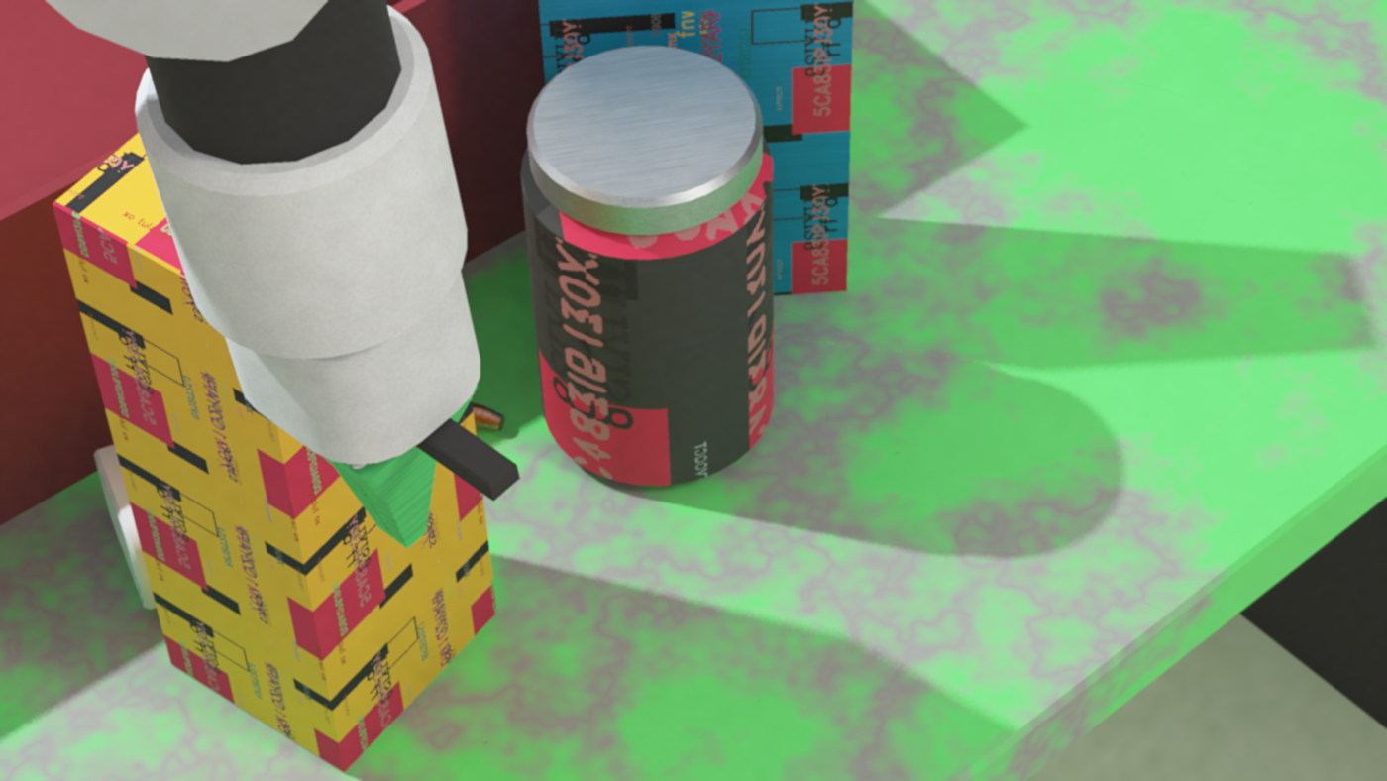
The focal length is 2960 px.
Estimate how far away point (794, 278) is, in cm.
99.8
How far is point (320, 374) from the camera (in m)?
0.634
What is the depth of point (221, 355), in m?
0.755
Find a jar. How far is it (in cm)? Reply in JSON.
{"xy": [651, 264], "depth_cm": 86.7}
